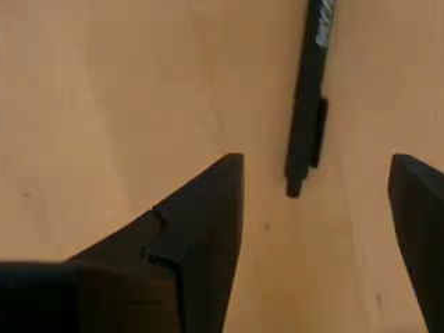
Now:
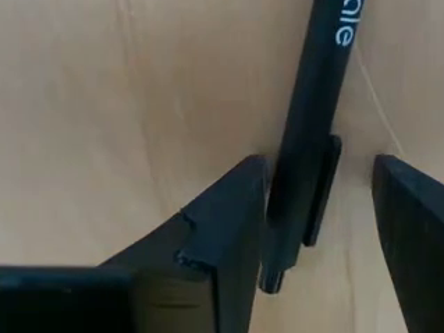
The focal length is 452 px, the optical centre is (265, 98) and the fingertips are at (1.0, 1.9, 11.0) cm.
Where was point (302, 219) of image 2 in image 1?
[308, 150]
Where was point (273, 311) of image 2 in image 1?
[295, 212]
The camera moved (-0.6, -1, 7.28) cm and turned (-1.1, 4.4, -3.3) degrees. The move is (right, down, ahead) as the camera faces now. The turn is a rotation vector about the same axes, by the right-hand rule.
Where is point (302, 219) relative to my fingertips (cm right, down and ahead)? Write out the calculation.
Same point in image 1: (308, 150)
Lens distortion: small
With the camera's turn undone = (308, 150) rotated by (1.1, -4.4, 3.3) degrees = (270, 142)
Disparity in y = 142 - 219 = -77 px
Pixels from centre = 142 - 98 = 44 px
Depth = (focal length * move down - pixels from centre * move ahead) / disparity = (452 * (-1) - 44 * 7.28) / (-77) = (-452 - 320.32) / (-77) = -772.32 / (-77) = 10.0 cm
Right of the camera = (x - centre x) * depth / focal length = (302 - 265) * 10.0 / 452 = 0.8 cm
Down from the camera = (y - centre y) * depth / focal length = (219 - 98) * 10.0 / 452 = 2.7 cm
From the fingertips = (right, down, depth) - fingertips = (0.8, 2.7, 10.0) - (1.0, 1.9, 11.0) = (-0.2, 0.8, -1.0) cm
Would closing now pinch that exact spot? yes
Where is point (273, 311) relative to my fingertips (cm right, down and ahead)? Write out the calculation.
Same point in image 1: (295, 212)
Lens distortion: small
With the camera's turn undone = (295, 212) rotated by (1.1, -4.4, 3.3) degrees = (254, 203)
Disparity in y = 203 - 311 = -108 px
Pixels from centre = 203 - 98 = 105 px
Depth = (focal length * move down - pixels from centre * move ahead) / disparity = (452 * (-1) - 105 * 7.28) / (-108) = (-452 - 764.4) / (-108) = -1216.4 / (-108) = 11.3 cm
Right of the camera = (x - centre x) * depth / focal length = (273 - 265) * 11.3 / 452 = 0.2 cm
Down from the camera = (y - centre y) * depth / focal length = (311 - 98) * 11.3 / 452 = 5.3 cm
From the fingertips = (right, down, depth) - fingertips = (0.2, 5.3, 11.3) - (1.0, 1.9, 11.0) = (-0.8, 3.4, 0.3) cm
Would closing now pinch that exact spot? no
